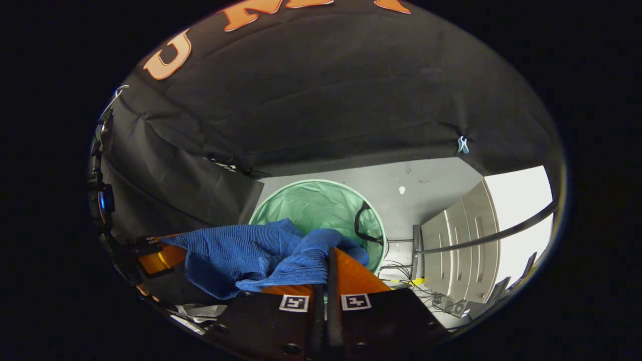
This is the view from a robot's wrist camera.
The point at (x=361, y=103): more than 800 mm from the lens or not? no
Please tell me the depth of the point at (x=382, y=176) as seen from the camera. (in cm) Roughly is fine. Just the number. 96
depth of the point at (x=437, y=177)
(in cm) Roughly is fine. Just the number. 81
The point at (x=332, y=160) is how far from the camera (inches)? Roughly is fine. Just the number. 38
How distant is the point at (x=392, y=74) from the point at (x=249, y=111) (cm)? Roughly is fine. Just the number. 61
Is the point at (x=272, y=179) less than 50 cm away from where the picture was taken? no
